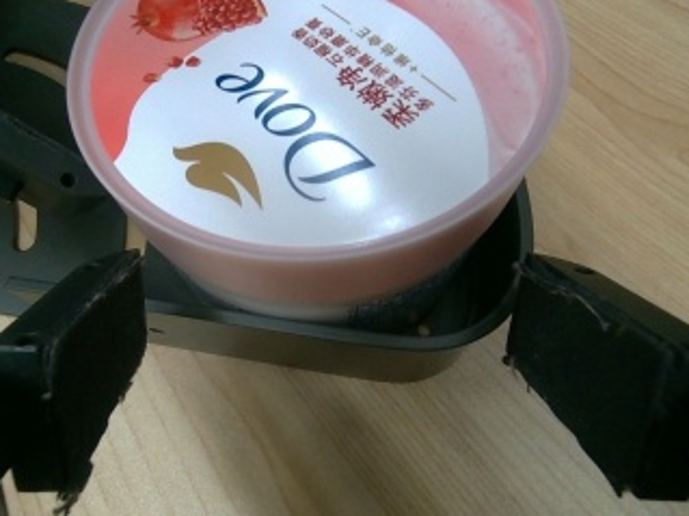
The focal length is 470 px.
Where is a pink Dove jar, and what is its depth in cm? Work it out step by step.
Position in the image: (309, 132)
Endpoints: (87, 159), (532, 159)
Span in the image = 532 − 87 = 445 px
Real span ≈ 7.9 cm
Distance = focal length × real span ÷ span in the image = 470 × 7.9 ÷ 445 = 8.3 cm
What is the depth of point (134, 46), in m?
0.098
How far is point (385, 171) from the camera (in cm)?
7.9
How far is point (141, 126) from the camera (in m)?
0.089
